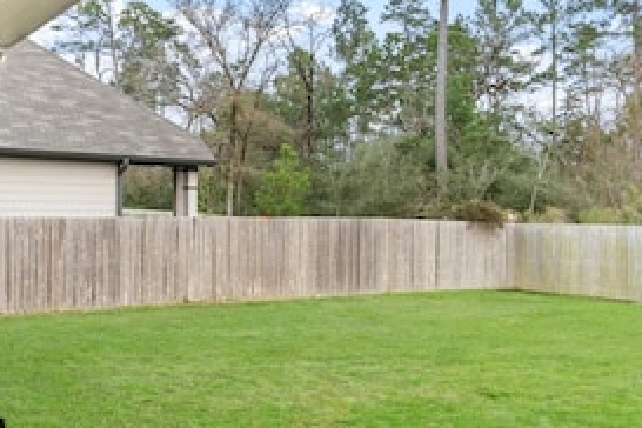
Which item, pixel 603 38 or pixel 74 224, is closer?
pixel 74 224

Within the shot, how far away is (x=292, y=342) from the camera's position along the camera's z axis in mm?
8634

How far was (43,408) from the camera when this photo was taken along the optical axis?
540 cm

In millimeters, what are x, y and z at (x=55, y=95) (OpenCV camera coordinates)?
(-4660, -2092, 13040)

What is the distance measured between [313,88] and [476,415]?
13.6 meters

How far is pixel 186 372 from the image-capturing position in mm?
6862

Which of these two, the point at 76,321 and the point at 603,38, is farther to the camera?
the point at 603,38

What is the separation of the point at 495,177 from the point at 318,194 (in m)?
4.14

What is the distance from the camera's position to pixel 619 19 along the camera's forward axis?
12745 millimetres

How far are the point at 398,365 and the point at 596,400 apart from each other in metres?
1.80

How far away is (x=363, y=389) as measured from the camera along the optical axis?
6539 millimetres

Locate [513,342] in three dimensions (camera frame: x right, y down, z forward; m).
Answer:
(2.08, 1.43, 8.93)

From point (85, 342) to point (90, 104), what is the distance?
6437mm

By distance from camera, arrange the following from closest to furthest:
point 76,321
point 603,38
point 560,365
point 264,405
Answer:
point 264,405
point 560,365
point 76,321
point 603,38

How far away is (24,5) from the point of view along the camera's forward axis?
12.7 ft

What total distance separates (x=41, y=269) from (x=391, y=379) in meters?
5.44

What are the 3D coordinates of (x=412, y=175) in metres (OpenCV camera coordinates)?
(1.84, -0.80, 16.78)

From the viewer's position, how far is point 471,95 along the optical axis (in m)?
16.6

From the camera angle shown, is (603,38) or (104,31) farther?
(104,31)

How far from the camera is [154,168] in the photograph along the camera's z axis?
15.2 metres

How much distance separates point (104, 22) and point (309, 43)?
16.4 ft

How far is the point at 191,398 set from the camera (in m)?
5.95

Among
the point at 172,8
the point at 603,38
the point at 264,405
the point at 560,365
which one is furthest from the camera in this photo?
the point at 172,8
